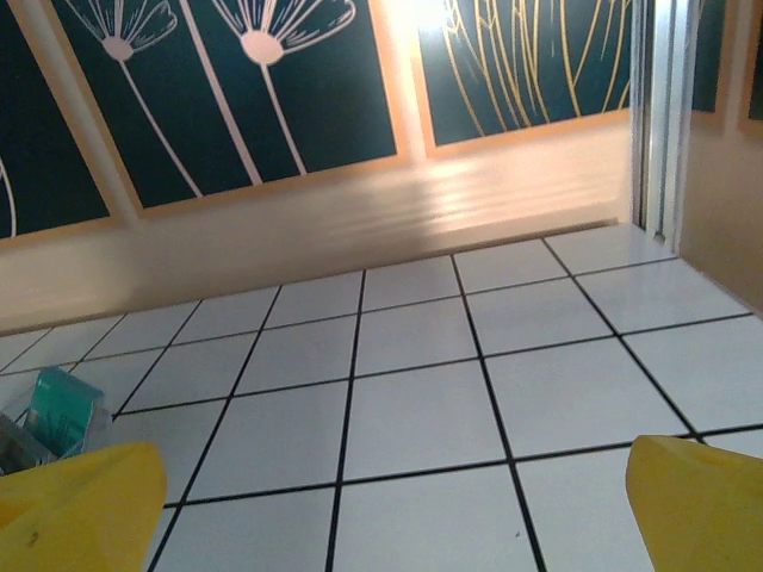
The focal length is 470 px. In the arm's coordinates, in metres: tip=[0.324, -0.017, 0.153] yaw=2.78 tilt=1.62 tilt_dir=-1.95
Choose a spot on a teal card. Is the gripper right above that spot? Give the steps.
Teal card: at (60, 411)
Where the gripper would land: below the image
Offset right in the image ~ -0.220 m
Offset up in the image ~ 0.163 m
Image right, in the arm's axes = (cos(yaw), sin(yaw)) = (cos(2.78), sin(2.78)) = (-0.935, 0.354)
Image up, in the arm's axes = (-sin(yaw), cos(yaw)) = (-0.354, -0.935)
Move = offset right * image right + offset up * image up = -0.220 * (-0.935, 0.354) + 0.163 * (-0.354, -0.935) = (0.148, -0.230) m
New position = tip + move = (0.324, -0.017) + (0.148, -0.230) = (0.472, -0.247) m
Distance to move = sqrt(0.148**2 + (-0.230)**2) = 0.274 m
Lined up (within 0.02 m)? 0.274 >= 0.02, so no
